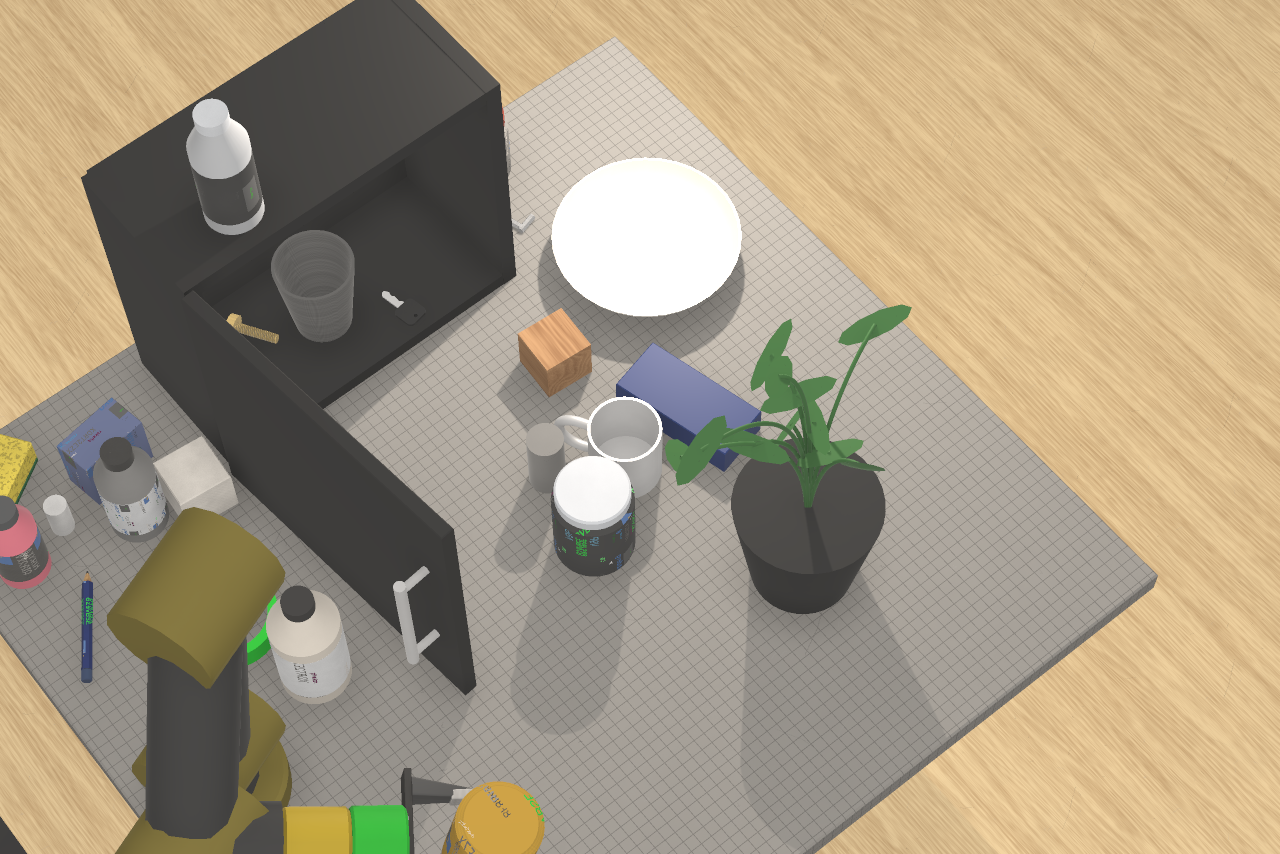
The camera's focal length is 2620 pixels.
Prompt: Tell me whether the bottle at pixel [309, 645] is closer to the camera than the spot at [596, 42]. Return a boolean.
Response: True

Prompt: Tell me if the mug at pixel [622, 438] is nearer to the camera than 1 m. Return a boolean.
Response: False

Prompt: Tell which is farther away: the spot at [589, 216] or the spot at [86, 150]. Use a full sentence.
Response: Comparing the spot at [86, 150] and the spot at [589, 216], the more distant object is the spot at [86, 150].

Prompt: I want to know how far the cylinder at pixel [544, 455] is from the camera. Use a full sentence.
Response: In this image, the depth of the cylinder at pixel [544, 455] is roughly 2.47 m.

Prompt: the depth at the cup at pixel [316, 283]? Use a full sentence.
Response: The depth of the cup at pixel [316, 283] is 2.61 m.

